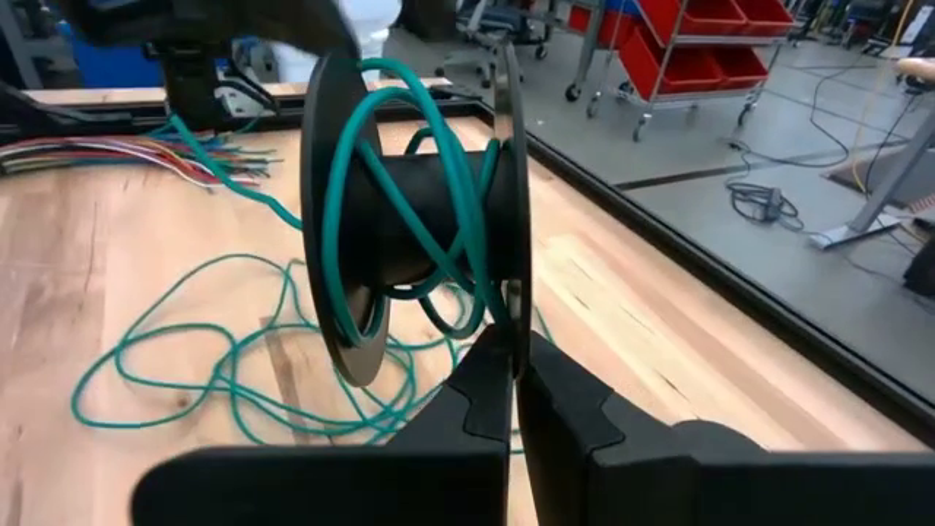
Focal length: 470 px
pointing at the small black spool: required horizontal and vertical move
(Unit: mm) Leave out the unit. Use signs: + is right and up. (-31, 17)
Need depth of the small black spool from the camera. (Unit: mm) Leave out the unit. 116
